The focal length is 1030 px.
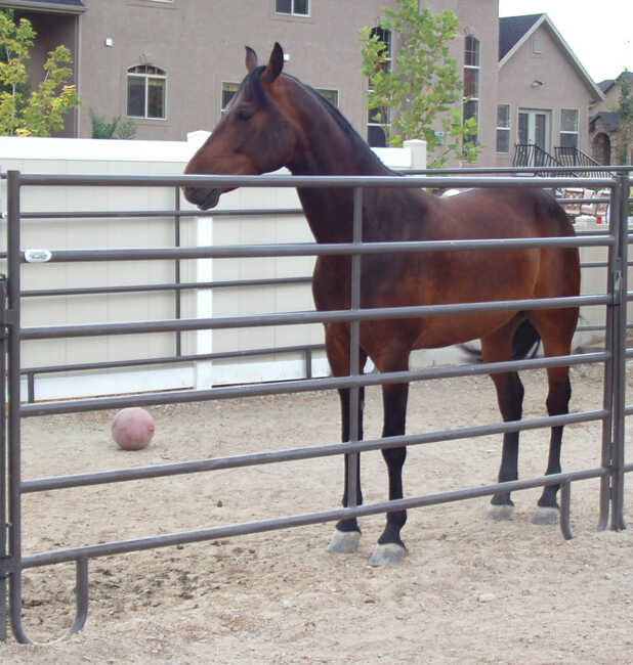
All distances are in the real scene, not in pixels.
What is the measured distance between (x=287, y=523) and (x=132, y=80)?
23637 mm

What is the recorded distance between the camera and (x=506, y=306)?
4.08 metres

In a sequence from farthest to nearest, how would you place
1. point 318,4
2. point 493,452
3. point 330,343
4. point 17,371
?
point 318,4 > point 493,452 > point 330,343 > point 17,371

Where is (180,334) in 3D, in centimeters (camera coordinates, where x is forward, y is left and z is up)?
(802, 106, -1)

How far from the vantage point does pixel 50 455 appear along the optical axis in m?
6.22

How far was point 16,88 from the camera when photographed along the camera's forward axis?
22453mm

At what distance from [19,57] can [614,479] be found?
18.2 meters

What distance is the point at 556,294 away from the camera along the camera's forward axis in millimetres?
4926

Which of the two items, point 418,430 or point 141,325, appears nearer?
point 141,325

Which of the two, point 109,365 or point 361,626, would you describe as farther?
point 109,365

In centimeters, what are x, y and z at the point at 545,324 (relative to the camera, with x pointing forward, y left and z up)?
(496, -110, 4)

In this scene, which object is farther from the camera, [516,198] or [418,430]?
[418,430]

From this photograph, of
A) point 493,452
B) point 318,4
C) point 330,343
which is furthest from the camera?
point 318,4

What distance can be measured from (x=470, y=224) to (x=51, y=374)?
403cm

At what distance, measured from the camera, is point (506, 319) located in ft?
15.5

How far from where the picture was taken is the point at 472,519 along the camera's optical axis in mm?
4805

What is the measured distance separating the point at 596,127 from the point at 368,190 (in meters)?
43.4

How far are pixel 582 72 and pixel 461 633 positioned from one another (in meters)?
37.1

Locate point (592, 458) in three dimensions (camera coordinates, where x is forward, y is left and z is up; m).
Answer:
(6.15, -1.65, -0.76)

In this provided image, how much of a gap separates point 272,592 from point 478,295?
1647 mm

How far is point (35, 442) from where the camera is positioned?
6.59m

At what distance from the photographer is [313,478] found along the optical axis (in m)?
5.61

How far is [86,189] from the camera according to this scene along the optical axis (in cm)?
756
